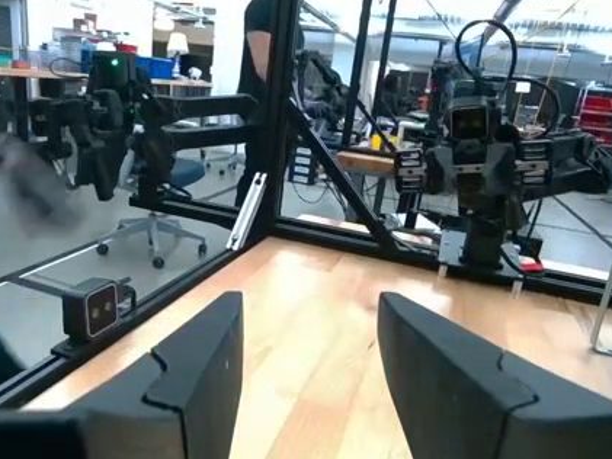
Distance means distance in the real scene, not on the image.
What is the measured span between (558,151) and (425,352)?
0.580 meters

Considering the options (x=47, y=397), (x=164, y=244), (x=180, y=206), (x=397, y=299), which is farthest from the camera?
(x=164, y=244)

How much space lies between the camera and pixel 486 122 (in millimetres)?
585

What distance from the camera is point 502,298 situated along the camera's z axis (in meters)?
0.692

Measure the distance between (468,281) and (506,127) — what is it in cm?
25.6

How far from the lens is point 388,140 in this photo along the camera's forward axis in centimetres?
232.0

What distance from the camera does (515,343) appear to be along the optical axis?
0.558 meters

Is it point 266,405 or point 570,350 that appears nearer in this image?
point 266,405

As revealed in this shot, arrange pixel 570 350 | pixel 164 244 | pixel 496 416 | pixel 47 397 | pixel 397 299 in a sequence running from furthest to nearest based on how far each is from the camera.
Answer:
1. pixel 164 244
2. pixel 570 350
3. pixel 47 397
4. pixel 397 299
5. pixel 496 416

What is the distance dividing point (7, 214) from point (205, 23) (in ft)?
9.172

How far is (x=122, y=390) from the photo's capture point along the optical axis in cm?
6.1

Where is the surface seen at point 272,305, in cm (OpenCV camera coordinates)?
(-4.2, 9.3, 57.6)

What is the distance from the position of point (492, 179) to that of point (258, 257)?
34.7 centimetres

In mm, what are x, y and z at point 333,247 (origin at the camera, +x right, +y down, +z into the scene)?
(45, 31, 806)

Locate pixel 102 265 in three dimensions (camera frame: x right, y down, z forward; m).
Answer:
(-1.176, 0.206, 2.644)

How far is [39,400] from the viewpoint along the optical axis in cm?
35.4

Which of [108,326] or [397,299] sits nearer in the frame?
[397,299]

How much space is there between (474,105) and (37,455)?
619 mm

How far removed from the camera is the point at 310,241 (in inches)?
32.22

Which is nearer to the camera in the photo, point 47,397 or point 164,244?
point 47,397

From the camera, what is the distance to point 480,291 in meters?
0.706

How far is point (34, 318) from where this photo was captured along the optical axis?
6.561ft

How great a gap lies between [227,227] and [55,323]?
1.549m
